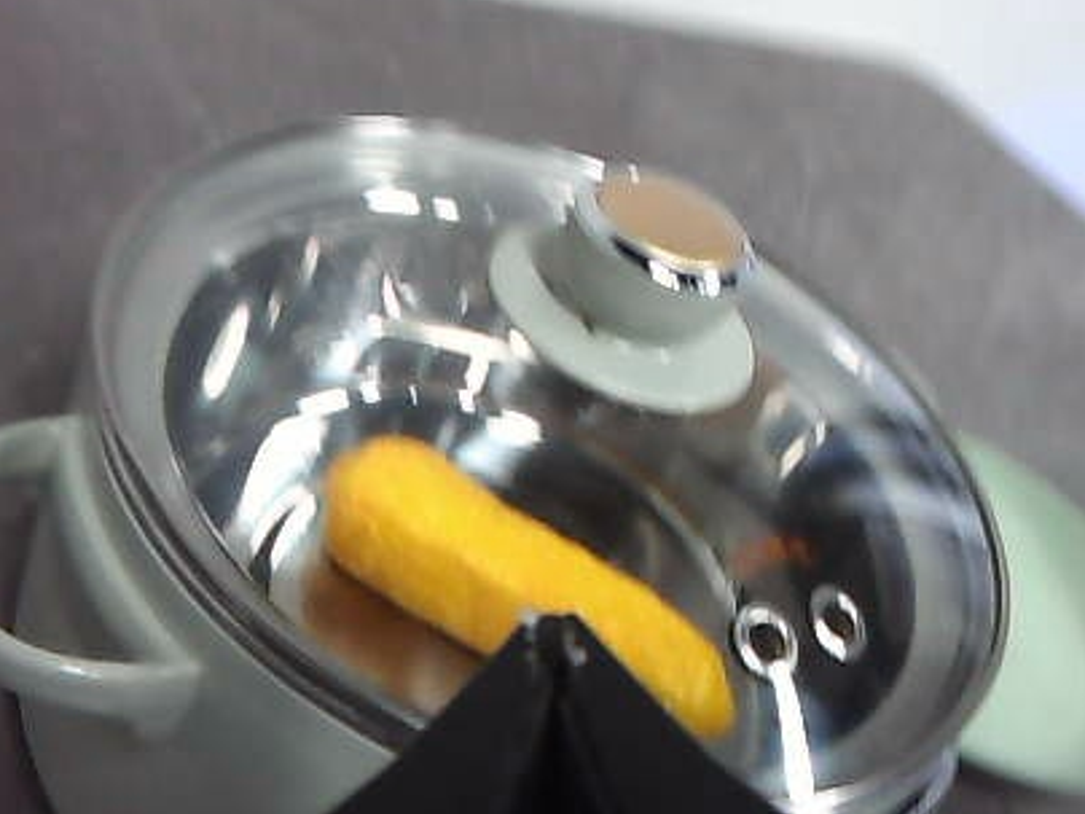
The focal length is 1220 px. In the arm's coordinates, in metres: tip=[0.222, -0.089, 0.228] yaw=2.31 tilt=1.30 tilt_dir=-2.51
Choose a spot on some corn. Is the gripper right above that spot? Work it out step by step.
Corn: pixel (503, 578)
Spot straight below the gripper: below the picture
Gap right in the picture ≈ 0.036 m
Gap up in the picture ≈ 0.152 m
Picture right, in the arm's axes = (cos(yaw), sin(yaw)) = (cos(2.31), sin(2.31)) = (-0.674, 0.739)
Picture up, in the arm's axes = (-sin(yaw), cos(yaw)) = (-0.739, -0.674)
Move = gap right × picture right + gap up × picture up = 0.036 × (-0.674, 0.739) + 0.152 × (-0.739, -0.674) = (-0.137, -0.076) m
Goal = tip + move = (0.222, -0.089) + (-0.137, -0.076) = (0.085, -0.165) m
Length of the move = √((-0.137)² + (-0.076)²) = 0.157 m
Lined up (within 0.02 m)? 0.157 ≥ 0.02, so no
